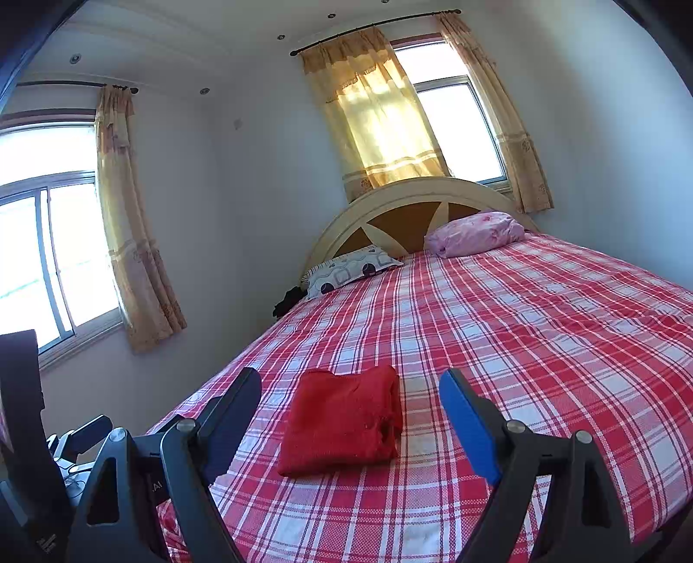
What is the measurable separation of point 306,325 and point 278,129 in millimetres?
1759

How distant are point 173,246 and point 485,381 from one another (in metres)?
1.855

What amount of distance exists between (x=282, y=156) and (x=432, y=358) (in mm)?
2021

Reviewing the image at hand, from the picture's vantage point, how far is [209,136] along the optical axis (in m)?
1.912

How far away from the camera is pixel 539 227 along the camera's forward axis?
1.556 m

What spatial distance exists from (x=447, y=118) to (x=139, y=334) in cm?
249.8

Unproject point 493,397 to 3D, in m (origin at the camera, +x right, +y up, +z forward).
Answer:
(0.231, -0.159, 0.360)

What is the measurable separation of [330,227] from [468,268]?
46.38 inches

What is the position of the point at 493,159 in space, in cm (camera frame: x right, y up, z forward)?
(109.6, 105.0, 160.0)

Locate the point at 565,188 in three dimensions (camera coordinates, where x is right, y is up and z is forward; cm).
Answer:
(167.2, 84.5, 141.0)

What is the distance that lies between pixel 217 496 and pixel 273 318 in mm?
2076

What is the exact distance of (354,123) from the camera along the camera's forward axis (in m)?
1.683

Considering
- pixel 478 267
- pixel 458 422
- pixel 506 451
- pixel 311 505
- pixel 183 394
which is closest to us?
pixel 506 451

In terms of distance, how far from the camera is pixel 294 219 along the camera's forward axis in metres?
2.048

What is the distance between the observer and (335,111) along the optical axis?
1.668 metres

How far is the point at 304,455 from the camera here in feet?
1.081

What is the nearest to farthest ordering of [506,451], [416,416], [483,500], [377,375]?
[506,451], [483,500], [416,416], [377,375]

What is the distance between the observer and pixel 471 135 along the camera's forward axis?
1579mm

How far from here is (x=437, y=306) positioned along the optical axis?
823 mm

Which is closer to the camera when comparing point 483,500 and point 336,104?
point 483,500

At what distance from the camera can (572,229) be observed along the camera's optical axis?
1475mm

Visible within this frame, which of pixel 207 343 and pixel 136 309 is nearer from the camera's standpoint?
pixel 136 309

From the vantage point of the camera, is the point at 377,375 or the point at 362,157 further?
the point at 362,157
